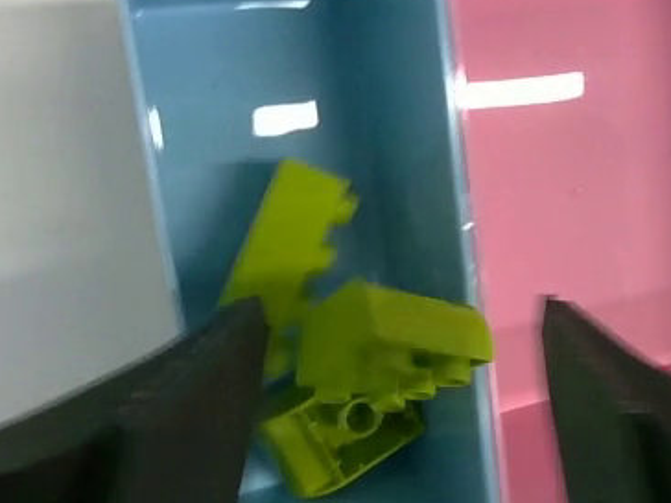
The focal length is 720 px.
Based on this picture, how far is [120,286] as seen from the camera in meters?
0.232

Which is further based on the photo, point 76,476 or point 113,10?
point 113,10

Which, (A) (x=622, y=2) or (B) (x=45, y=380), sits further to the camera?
(A) (x=622, y=2)

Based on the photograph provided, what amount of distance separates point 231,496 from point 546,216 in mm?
174

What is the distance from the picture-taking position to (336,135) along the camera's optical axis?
0.237 metres

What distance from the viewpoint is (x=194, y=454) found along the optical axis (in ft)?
0.359

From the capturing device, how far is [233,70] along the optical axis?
0.746 feet

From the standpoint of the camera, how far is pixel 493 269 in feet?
0.852

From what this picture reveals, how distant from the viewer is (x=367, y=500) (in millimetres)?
231

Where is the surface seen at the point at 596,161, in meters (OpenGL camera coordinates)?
(0.099, 0.035, -0.265)

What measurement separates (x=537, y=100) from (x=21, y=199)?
17.2 cm

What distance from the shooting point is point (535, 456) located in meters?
0.236

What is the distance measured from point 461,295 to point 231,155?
0.088 m

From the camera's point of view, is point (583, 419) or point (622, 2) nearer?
point (583, 419)

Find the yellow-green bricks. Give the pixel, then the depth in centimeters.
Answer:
[362,371], 17.9 centimeters

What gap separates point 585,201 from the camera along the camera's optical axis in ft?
0.872

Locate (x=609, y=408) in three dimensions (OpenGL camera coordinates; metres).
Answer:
(0.035, -0.020, -0.089)

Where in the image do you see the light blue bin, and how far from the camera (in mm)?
[260,39], 228 mm

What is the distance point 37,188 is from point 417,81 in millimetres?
116
